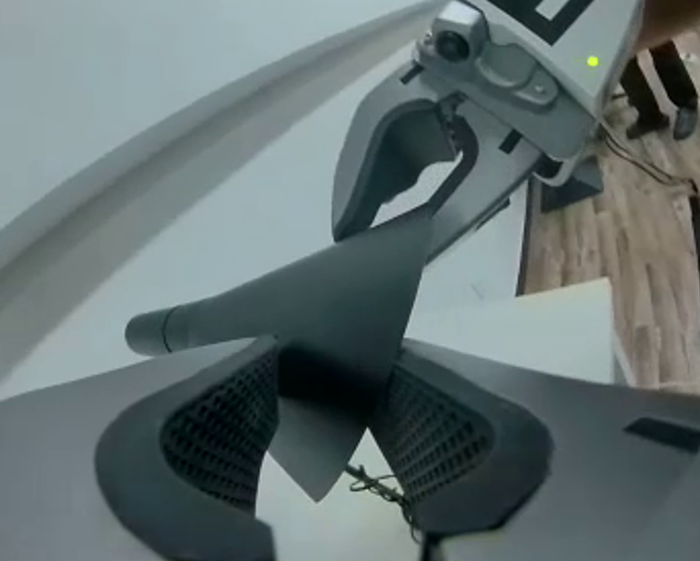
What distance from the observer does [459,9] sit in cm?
10.9

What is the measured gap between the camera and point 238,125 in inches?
29.16

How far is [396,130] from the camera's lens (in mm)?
171

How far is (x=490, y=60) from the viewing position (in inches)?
4.67

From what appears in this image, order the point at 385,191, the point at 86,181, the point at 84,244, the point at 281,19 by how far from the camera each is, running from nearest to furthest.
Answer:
the point at 385,191 → the point at 86,181 → the point at 84,244 → the point at 281,19

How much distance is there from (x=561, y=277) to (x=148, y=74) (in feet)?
6.778

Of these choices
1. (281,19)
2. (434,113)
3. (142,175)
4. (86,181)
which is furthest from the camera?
(281,19)

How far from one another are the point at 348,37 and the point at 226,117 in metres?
0.694

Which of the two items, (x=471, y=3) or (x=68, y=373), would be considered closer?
(x=471, y=3)

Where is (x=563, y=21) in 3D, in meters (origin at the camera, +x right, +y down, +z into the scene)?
(0.099, -0.104, 0.089)

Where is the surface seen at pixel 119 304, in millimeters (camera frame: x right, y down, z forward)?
(-449, 72, 537)

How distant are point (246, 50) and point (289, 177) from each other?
14.48 inches

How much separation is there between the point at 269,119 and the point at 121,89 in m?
0.451

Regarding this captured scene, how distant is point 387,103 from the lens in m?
0.156

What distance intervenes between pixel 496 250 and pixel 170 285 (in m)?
1.449

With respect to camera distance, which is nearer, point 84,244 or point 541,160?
point 541,160

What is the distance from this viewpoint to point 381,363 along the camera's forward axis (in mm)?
100

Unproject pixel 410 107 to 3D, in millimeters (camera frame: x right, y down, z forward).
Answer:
(36, -96, 155)

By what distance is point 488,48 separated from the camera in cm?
11.8

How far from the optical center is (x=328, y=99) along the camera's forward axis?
95.9 centimetres

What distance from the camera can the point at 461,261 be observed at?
4.199 ft

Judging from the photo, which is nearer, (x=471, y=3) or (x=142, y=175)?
(x=471, y=3)

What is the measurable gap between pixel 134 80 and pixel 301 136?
523mm
